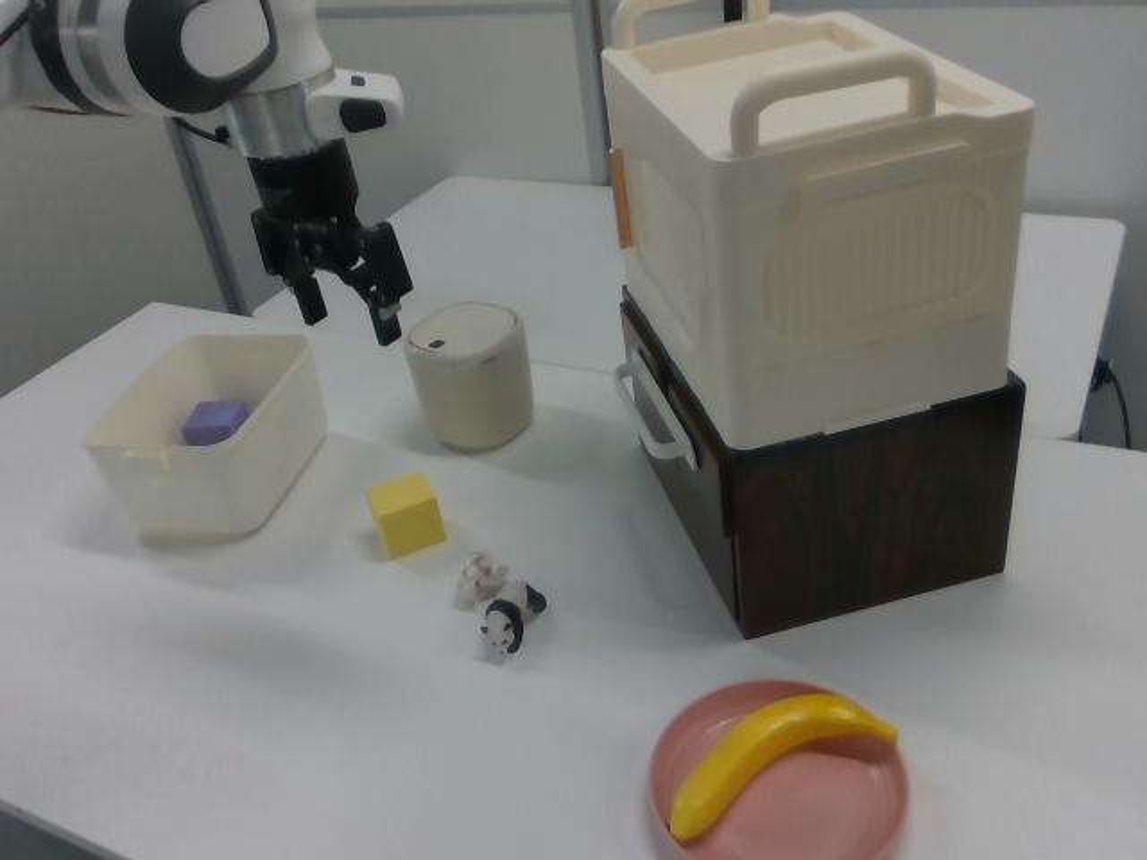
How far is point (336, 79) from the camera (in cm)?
79.7
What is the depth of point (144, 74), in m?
0.671
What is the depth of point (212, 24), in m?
0.682
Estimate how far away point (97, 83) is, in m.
0.692
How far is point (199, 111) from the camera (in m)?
0.711
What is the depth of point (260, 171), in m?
0.810
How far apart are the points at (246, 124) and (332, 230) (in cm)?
10.2
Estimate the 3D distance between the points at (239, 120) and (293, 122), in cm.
3.9
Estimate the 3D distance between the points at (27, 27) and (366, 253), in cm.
26.4
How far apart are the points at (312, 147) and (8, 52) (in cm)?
20.4
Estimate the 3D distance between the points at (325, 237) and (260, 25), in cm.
18.0
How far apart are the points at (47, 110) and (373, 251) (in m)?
0.240
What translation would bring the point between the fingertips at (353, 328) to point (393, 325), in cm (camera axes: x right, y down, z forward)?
4.0, 0.1, -4.2
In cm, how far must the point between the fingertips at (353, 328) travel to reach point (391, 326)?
5.9
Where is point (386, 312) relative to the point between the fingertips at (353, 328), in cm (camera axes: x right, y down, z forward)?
3.6, -0.8, -5.2
